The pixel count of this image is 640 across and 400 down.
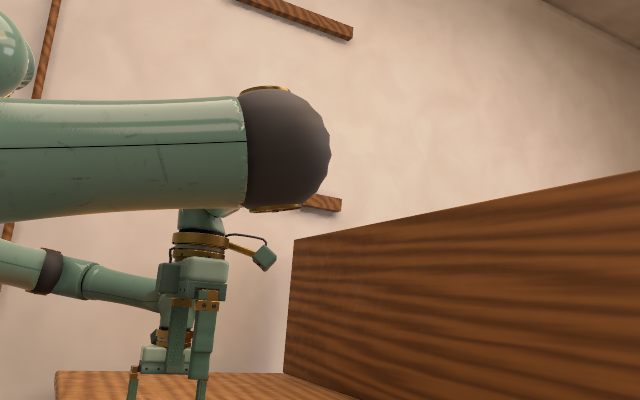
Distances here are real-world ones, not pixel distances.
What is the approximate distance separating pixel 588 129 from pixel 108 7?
3.085m

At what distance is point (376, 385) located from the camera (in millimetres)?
1473

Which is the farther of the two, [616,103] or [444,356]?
[616,103]

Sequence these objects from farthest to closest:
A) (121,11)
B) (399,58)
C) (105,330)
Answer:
(399,58), (121,11), (105,330)

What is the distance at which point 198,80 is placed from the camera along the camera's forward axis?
216.3cm

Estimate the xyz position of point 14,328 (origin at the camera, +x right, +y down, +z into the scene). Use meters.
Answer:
(-1.045, 0.439, 1.708)

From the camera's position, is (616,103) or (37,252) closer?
(37,252)

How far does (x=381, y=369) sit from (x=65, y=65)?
63.10 inches

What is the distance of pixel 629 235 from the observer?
35.22 inches

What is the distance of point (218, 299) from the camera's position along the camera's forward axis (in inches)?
22.58

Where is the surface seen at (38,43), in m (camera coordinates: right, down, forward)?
(-1.062, -0.590, 1.884)

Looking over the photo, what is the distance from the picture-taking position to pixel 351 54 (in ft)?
8.467

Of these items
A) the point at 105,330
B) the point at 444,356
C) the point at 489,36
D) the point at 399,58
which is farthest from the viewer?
the point at 489,36

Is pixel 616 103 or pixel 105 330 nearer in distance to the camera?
pixel 105 330

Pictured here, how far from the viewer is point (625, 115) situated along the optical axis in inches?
145.92

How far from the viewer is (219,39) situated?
224.0cm

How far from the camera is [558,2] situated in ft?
11.304

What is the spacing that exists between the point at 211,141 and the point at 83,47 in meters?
1.929

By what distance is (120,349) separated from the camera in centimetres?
185.4

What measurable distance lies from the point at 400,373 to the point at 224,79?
1.467 meters

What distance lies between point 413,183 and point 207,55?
1215mm

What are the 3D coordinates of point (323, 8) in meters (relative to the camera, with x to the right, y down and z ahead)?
(0.018, -0.974, 2.542)

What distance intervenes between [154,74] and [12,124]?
1918 mm
